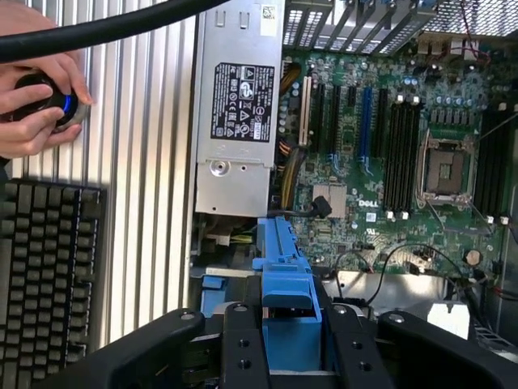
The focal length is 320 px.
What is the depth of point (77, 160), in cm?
43.8
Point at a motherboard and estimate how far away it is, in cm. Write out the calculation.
Position in the image: (405, 161)
Endpoints: (395, 246), (399, 57)
Size in the image = sqrt((399 - 395)^2 + (246 - 57)^2) = 189 px
Actual size: about 25.3 cm
Distance = focal length * actual size / size in the image = 320 * 25.3 / 189 = 42.8 cm
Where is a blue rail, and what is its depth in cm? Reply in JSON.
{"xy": [283, 284], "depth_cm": 11.8}
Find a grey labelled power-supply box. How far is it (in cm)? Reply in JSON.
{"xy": [239, 104], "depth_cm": 27.2}
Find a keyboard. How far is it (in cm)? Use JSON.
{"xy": [44, 275], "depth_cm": 41.2}
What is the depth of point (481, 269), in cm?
44.0
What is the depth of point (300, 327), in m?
0.109
